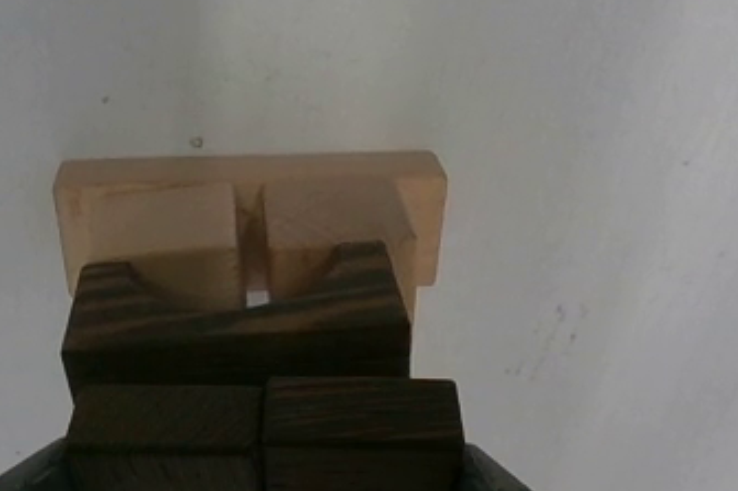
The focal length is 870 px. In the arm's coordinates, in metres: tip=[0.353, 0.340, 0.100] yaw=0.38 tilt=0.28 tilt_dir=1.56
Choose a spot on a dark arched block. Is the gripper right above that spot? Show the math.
Dark arched block: pixel (234, 322)
Spot straight below the gripper: (266, 454)
Gap right in the picture ≈ -0.004 m
Gap up in the picture ≈ 0.019 m
Picture right, in the arm's axes = (cos(yaw), sin(yaw)) = (cos(0.38), sin(0.38)) = (0.929, 0.371)
Picture up, in the arm's axes = (-sin(yaw), cos(yaw)) = (-0.371, 0.929)
Move = gap right · picture right + gap up · picture up = -0.004 · (0.929, 0.371) + 0.019 · (-0.371, 0.929) = (-0.011, 0.016) m
Goal = tip + move = (0.353, 0.340) + (-0.011, 0.016) = (0.342, 0.356) m
Length of the move = √((-0.011)² + 0.016²) = 0.019 m
Lined up (within 0.02 m)? 0.019 < 0.02, so yes
